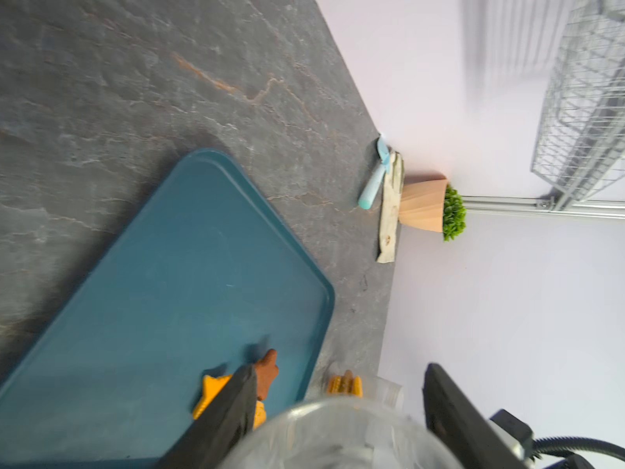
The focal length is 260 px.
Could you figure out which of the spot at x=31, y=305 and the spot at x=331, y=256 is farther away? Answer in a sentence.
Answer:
When the spot at x=31, y=305 and the spot at x=331, y=256 are compared by camera distance, the farther is the spot at x=331, y=256.
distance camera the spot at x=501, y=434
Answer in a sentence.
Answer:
The camera sees the spot at x=501, y=434 at a depth of 212 mm.
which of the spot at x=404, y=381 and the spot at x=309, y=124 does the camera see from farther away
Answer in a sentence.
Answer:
Between the spot at x=404, y=381 and the spot at x=309, y=124, the object deeper in the scene is the spot at x=404, y=381.
